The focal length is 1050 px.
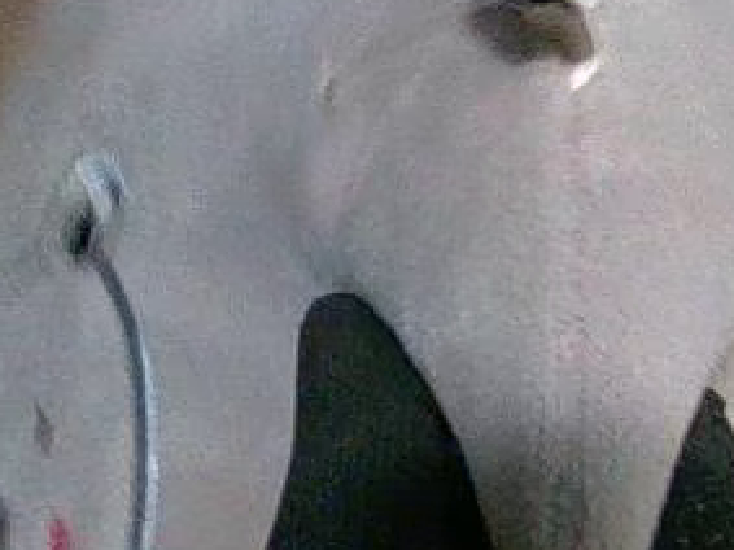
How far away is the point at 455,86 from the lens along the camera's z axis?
0.083 metres

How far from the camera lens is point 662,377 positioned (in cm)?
6.7

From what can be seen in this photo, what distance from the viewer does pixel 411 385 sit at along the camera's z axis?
67 mm

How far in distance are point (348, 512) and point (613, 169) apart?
0.032 metres

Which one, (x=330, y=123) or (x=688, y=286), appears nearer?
(x=688, y=286)

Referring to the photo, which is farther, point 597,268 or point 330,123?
point 330,123

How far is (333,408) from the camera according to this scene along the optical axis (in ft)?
0.224

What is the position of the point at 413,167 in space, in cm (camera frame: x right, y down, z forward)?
(0.4, -0.8, 8.1)

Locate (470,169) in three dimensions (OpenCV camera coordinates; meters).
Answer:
(0.008, -0.008, 0.077)

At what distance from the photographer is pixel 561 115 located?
7.7cm

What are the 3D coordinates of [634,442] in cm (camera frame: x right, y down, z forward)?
(1.6, 1.0, 6.4)

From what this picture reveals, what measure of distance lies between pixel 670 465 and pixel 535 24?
1.55 inches

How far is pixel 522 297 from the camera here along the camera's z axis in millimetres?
68

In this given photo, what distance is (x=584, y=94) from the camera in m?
0.080

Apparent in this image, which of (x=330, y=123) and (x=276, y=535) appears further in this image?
(x=330, y=123)

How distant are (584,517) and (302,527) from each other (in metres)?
0.017

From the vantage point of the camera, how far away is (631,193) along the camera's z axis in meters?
0.075

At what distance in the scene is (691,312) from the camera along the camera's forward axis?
71mm
